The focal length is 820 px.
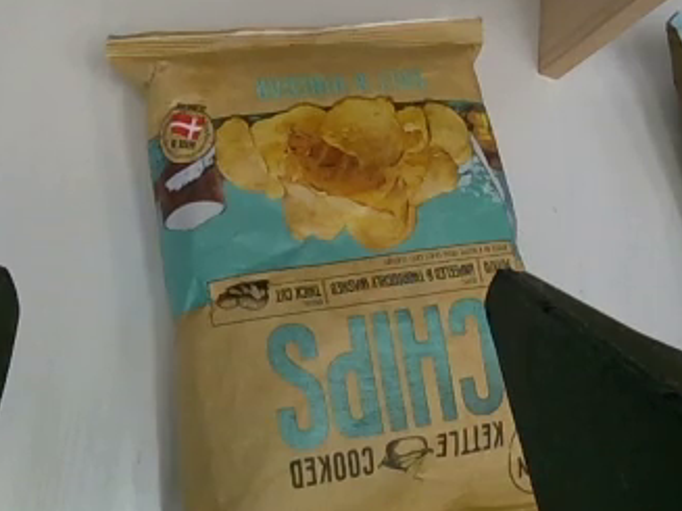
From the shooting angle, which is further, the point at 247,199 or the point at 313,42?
the point at 313,42

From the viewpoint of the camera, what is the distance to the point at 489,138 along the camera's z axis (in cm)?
43.3

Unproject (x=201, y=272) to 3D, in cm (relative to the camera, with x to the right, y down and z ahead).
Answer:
(-6.4, 0.7, 37.1)

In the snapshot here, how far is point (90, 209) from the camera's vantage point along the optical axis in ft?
1.346

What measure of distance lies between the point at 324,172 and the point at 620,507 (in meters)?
0.296

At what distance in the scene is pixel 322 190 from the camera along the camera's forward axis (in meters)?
0.387

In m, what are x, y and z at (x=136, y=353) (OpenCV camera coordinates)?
(-0.102, 0.049, 0.402)

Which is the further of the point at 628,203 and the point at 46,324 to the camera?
the point at 628,203

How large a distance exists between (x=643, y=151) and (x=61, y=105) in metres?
0.373

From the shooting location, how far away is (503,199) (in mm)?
421

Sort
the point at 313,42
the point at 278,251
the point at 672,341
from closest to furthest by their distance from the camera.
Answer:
the point at 278,251
the point at 313,42
the point at 672,341

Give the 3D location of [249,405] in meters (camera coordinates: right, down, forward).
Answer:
(-0.041, 0.065, 0.361)

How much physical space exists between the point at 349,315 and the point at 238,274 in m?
0.054

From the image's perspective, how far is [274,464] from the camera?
35.8cm

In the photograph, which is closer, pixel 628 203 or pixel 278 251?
pixel 278 251

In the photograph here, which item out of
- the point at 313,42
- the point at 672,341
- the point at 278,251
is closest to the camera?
the point at 278,251

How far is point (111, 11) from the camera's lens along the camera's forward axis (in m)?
0.440

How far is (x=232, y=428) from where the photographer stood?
36.0cm

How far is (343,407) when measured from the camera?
1.210 feet

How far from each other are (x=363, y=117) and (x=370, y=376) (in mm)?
126

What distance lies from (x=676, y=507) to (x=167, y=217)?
31.6cm

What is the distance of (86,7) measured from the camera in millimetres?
435

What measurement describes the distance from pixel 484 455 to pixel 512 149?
20.5 cm
